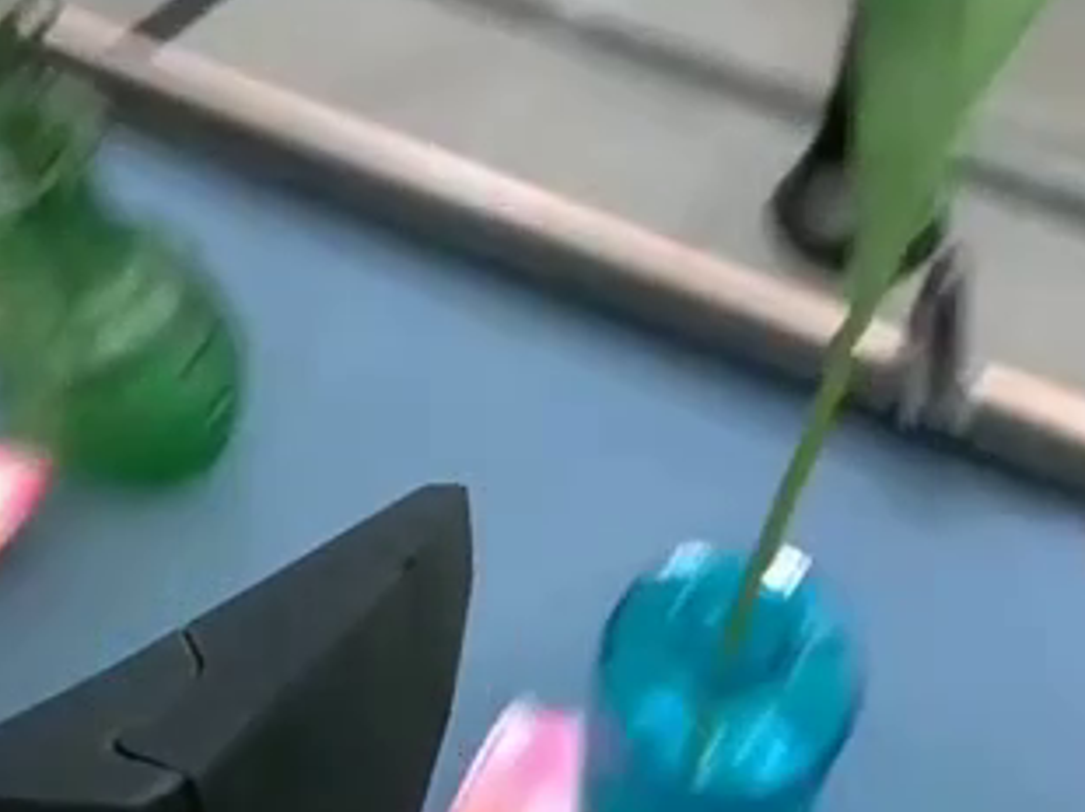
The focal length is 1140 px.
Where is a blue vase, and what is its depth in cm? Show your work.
Pixel: (719, 719)
Edges: (594, 712), (853, 723)
Span in pixels = √((853 - 594)² + (723 - 712)²) = 259 px
True span ≈ 6.0 cm
Depth = focal length · true span / span in pixels = 1140 · 6.0 / 259 = 26.4 cm
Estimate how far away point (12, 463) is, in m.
0.345
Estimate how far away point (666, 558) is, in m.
0.371
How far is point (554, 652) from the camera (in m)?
0.349
